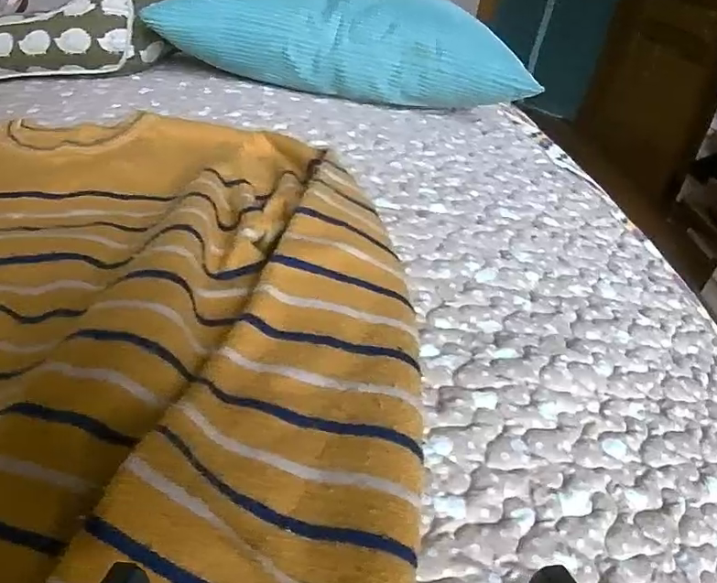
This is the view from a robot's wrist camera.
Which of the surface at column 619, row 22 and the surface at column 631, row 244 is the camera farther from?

surface at column 619, row 22

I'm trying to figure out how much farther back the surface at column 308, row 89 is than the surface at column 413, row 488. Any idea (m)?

0.421

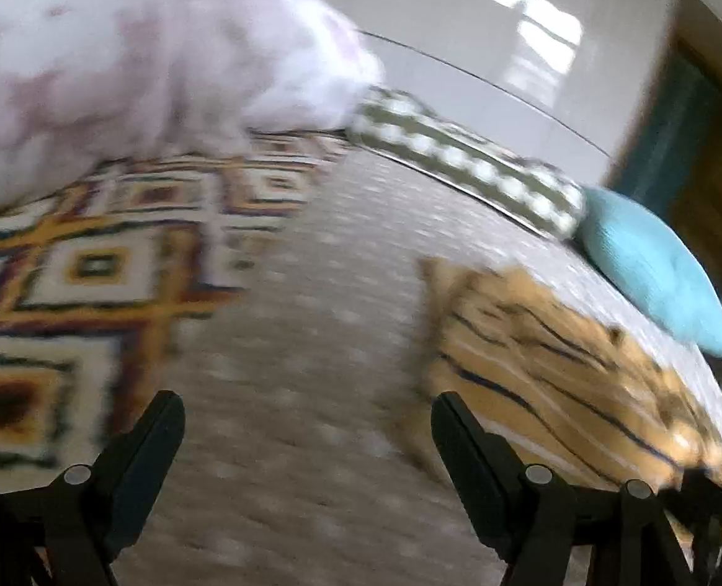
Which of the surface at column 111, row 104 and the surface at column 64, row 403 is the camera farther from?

surface at column 111, row 104

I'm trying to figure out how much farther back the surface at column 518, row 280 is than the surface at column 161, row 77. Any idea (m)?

0.120

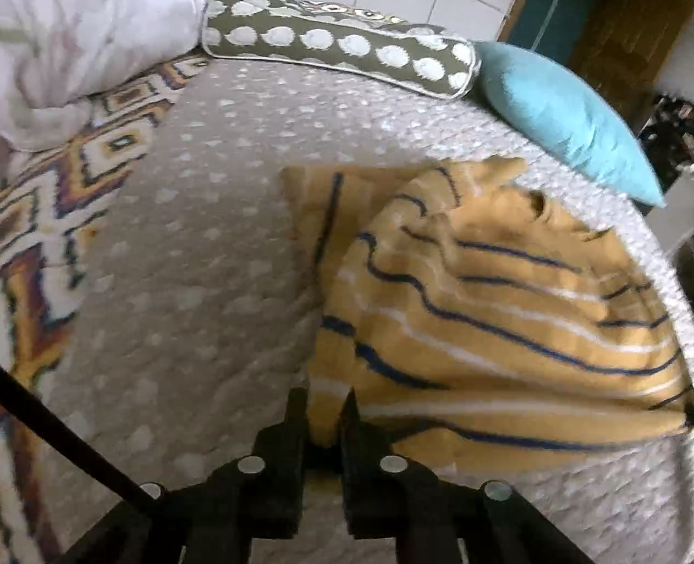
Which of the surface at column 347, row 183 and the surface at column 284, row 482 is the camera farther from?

surface at column 347, row 183

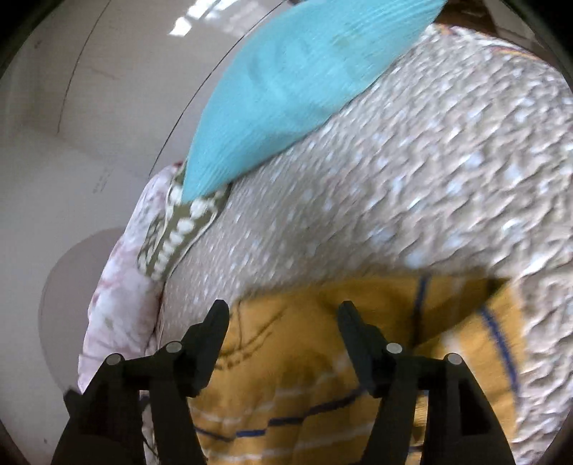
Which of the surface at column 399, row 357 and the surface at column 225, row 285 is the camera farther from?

surface at column 225, row 285

